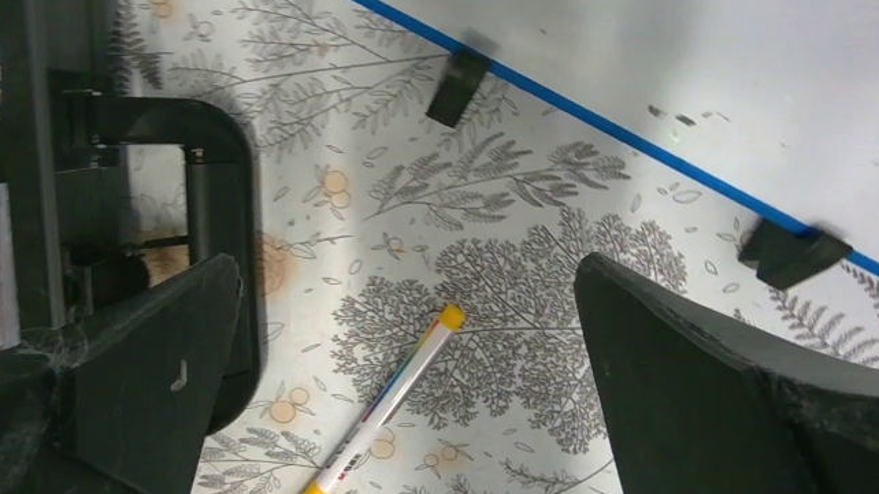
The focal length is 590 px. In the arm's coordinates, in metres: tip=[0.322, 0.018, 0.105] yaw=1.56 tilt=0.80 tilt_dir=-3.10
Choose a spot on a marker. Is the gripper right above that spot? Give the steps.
Marker: pixel (353, 449)
Spot straight below the gripper: (424, 219)
Gap right in the picture ≈ -0.033 m
Gap up in the picture ≈ -0.104 m
Picture right, in the arm's axes = (cos(yaw), sin(yaw)) = (cos(1.56), sin(1.56)) = (0.011, 1.000)
Picture up, in the arm's axes = (-sin(yaw), cos(yaw)) = (-1.000, 0.011)
Move = gap right × picture right + gap up × picture up = -0.033 × (0.011, 1.000) + (-0.104) × (-1.000, 0.011) = (0.104, -0.034) m
New position = tip + move = (0.322, 0.018) + (0.104, -0.034) = (0.426, -0.016) m
Distance to move = √(0.104² + (-0.034)²) = 0.109 m
Lined up (within 0.02 m)? 0.109 ≥ 0.02, so no
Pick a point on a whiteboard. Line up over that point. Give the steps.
Whiteboard: pixel (729, 3)
Spot straight below the gripper: (424, 219)
Gap right in the picture ≈ 0.122 m
Gap up in the picture ≈ 0.087 m
Picture right, in the arm's axes = (cos(yaw), sin(yaw)) = (cos(1.56), sin(1.56)) = (0.011, 1.000)
Picture up, in the arm's axes = (-sin(yaw), cos(yaw)) = (-1.000, 0.011)
Move = gap right × picture right + gap up × picture up = 0.122 × (0.011, 1.000) + 0.087 × (-1.000, 0.011) = (-0.086, 0.123) m
New position = tip + move = (0.322, 0.018) + (-0.086, 0.123) = (0.236, 0.141) m
Distance to move = √((-0.086)² + 0.123²) = 0.150 m
Lined up to begin with (within 0.02 m)? 0.150 ≥ 0.02, so no
